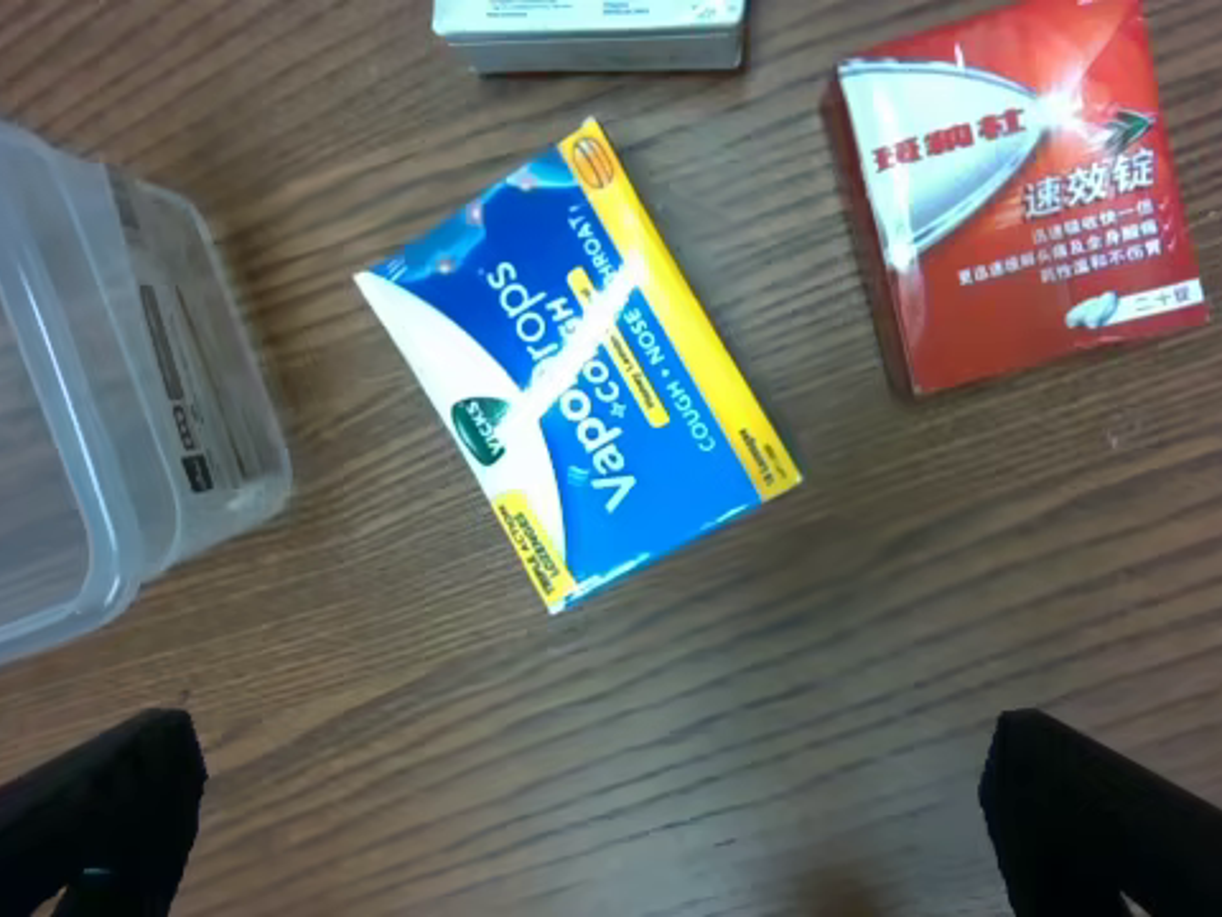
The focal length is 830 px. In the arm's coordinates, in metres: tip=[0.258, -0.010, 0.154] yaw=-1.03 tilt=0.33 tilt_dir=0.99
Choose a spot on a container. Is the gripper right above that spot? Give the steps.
Container: at (31, 447)
Spot straight below the gripper: (654, 518)
Error right in the picture ≈ -0.225 m
Error up in the picture ≈ 0.009 m
Picture right, in the arm's axes = (cos(yaw), sin(yaw)) = (cos(-1.03), sin(-1.03)) = (0.515, -0.857)
Picture up, in the arm's axes = (-sin(yaw), cos(yaw)) = (0.857, 0.515)
Move = error right × picture right + error up × picture up = -0.225 × (0.515, -0.857) + 0.009 × (0.857, 0.515) = (-0.108, 0.197) m
Target = tip + move = (0.258, -0.010) + (-0.108, 0.197) = (0.150, 0.187) m
Length of the move = √((-0.108)² + 0.197²) = 0.225 m
Lined up (within 0.02 m)? 0.225 ≥ 0.02, so no
